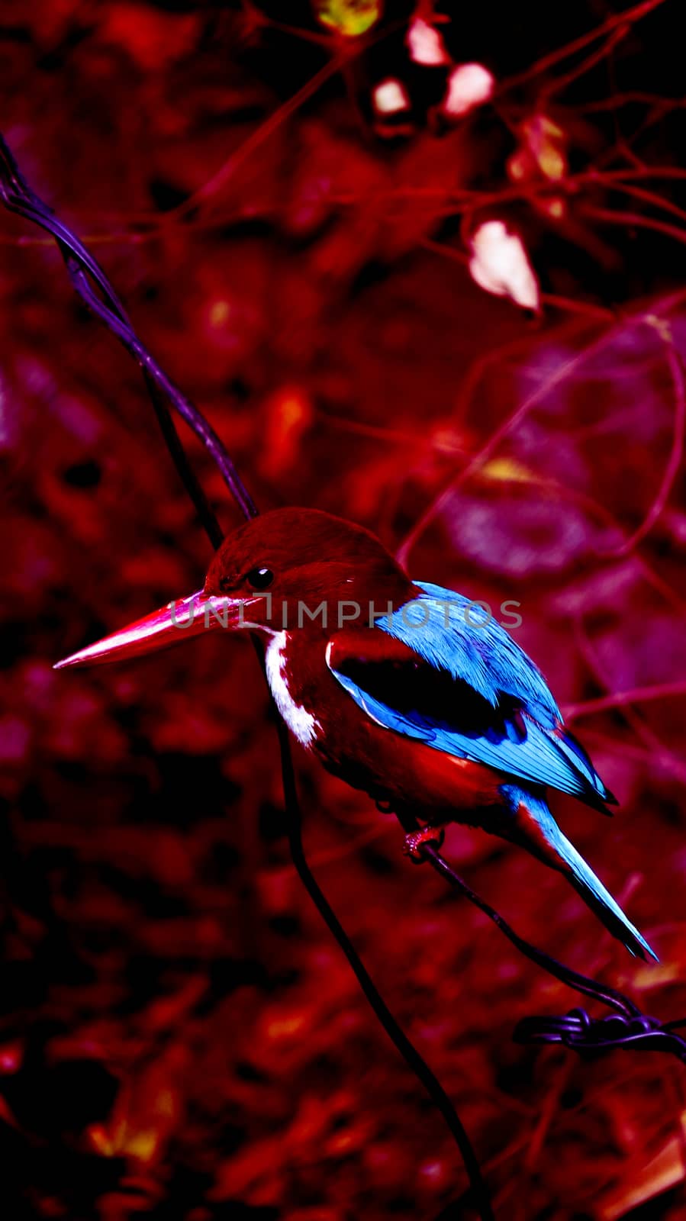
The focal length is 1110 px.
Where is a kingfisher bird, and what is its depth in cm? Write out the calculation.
Pixel: (392, 689)
Endpoints: (216, 557), (651, 952)
Apparent size = √((651 − 216)² + (952 − 557)²) = 588 px
True size ≈ 18.0 cm
Depth = focal length × true size / apparent size = 1110 × 18.0 / 588 = 34.0 cm
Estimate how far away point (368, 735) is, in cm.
33.7
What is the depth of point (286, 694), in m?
0.34
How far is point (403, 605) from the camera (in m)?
0.35
